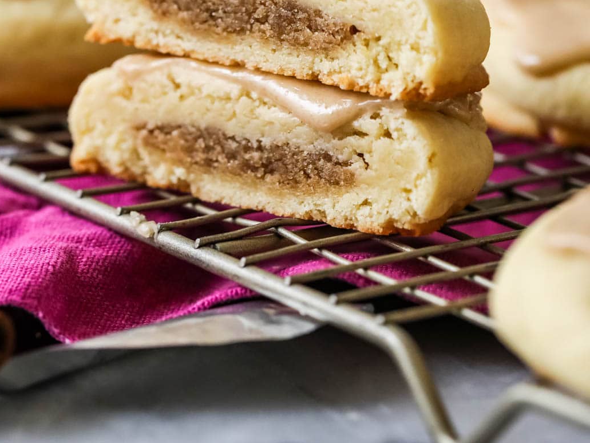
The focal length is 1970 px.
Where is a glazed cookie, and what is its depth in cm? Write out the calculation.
Position in the image: (280, 143)
Opposite edges: (70, 112), (487, 174)
Span in pixels = sqrt((487 - 70)**2 + (174 - 112)**2) = 422 px
True span ~ 7.1 cm
Depth = focal length * true span / span in pixels = 1970 * 7.1 / 422 = 33.1 cm
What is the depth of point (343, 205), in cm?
32.5
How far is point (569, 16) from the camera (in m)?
0.374
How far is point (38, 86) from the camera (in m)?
0.386
